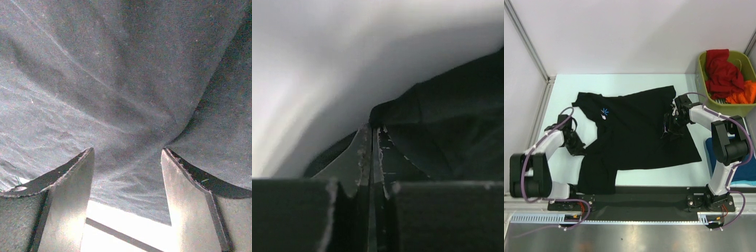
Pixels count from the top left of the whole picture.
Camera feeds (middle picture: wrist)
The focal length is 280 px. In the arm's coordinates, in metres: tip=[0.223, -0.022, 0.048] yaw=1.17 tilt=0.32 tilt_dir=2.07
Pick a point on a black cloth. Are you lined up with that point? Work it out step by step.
Black cloth: pixel (488, 116)
Going straight down, the gripper lands at: (361, 92)
Offset right in the image ≈ 0.093 m
Offset up in the image ≈ -0.032 m
Image right, in the arm's axes = (cos(yaw), sin(yaw)) = (cos(1.17), sin(1.17)) = (0.390, 0.921)
Image up, in the arm's axes = (-sin(yaw), cos(yaw)) = (-0.921, 0.390)
Move = offset right × image right + offset up × image up = 0.093 × (0.390, 0.921) + (-0.032) × (-0.921, 0.390) = (0.066, 0.073) m
New position = tip + move = (0.223, -0.022) + (0.066, 0.073) = (0.289, 0.051) m
Distance to move = √(0.066² + 0.073²) = 0.098 m
Lined up (within 0.02 m)? 0.098 ≥ 0.02, so no
